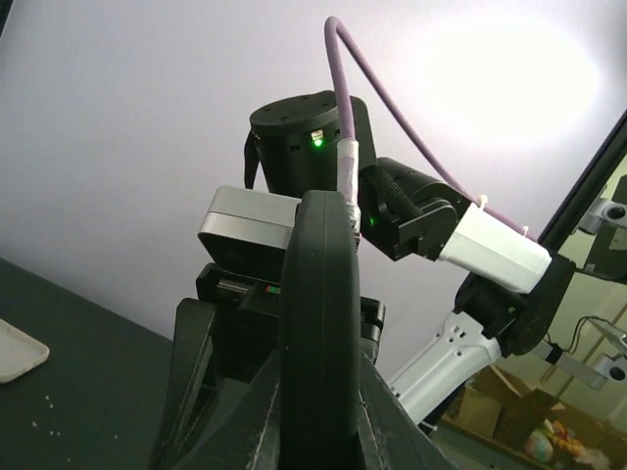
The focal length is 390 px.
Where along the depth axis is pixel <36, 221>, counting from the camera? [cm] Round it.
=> 70 cm
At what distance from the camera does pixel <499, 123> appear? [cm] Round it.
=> 66 cm
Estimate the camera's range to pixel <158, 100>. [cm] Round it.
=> 66 cm
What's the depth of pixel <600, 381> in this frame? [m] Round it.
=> 0.72 m
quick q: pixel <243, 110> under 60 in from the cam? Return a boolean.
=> true
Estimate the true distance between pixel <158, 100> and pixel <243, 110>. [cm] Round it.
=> 15 cm
